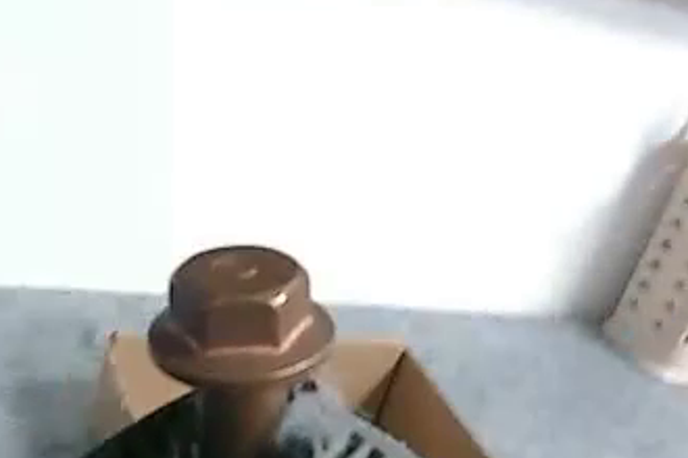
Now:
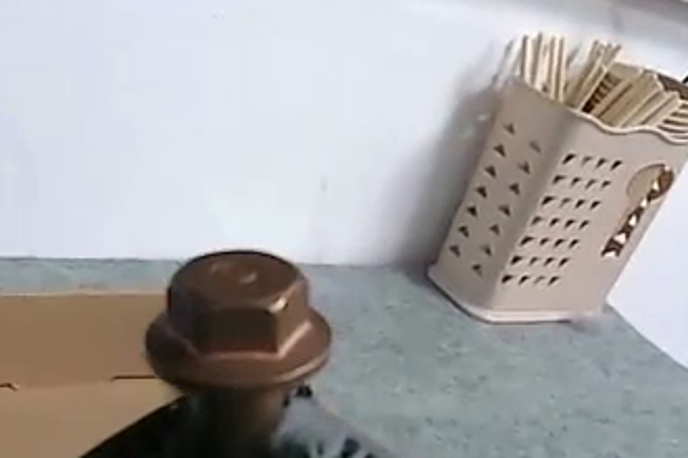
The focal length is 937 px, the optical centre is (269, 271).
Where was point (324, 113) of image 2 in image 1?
[503, 163]
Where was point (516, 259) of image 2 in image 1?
out of view
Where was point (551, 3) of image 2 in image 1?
out of view
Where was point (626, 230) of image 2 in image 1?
out of view
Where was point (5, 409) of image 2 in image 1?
hidden
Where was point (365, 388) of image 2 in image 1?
[538, 445]
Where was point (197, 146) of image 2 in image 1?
[374, 194]
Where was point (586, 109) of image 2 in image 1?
out of view
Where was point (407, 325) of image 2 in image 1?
[582, 381]
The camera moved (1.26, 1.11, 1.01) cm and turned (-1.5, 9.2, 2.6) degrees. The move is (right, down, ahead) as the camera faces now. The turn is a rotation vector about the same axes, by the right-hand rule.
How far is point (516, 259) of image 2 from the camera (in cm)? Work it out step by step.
Same point in image 1: out of view, so can't triangulate
Depth ≈ 61.8 cm
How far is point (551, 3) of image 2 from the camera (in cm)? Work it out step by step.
Same point in image 1: out of view, so can't triangulate
Depth ≈ 61.6 cm
